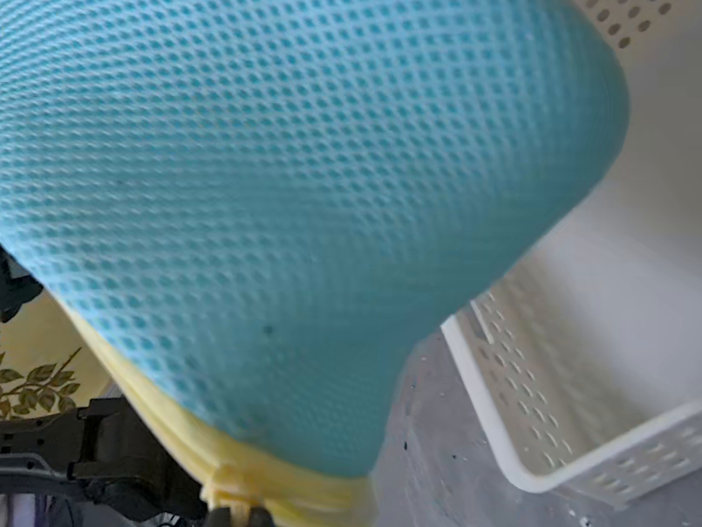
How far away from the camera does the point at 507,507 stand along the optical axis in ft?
1.364

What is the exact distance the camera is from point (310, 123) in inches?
4.06

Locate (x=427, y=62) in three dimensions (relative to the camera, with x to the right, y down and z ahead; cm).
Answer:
(1.2, -3.2, 10.2)

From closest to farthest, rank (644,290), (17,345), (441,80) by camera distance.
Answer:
1. (441,80)
2. (644,290)
3. (17,345)

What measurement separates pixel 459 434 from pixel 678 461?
0.472ft

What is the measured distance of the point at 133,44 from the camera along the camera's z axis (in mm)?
105

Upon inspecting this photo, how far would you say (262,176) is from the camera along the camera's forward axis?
0.102 meters

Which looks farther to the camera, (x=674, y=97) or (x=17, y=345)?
(x=17, y=345)

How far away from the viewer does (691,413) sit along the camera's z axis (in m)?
0.301

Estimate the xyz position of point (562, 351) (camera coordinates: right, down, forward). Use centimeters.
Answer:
(13.1, 5.0, 42.9)

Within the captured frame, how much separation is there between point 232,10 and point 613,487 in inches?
12.67

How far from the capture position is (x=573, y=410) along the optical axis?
40.7cm

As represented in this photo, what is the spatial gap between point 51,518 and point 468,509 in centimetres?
65.9

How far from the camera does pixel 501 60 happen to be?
101 millimetres

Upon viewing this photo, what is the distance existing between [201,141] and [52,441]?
1.592 feet

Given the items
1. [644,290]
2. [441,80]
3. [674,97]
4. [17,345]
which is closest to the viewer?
[441,80]

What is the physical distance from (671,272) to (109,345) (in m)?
0.384

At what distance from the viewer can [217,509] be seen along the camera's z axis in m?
0.092

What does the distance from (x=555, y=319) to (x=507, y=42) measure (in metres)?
0.362

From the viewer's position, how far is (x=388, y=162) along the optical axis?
105 mm

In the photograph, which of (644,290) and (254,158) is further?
(644,290)

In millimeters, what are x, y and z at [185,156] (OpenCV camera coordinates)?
(-30, -18, 102)

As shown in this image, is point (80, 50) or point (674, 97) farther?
point (674, 97)
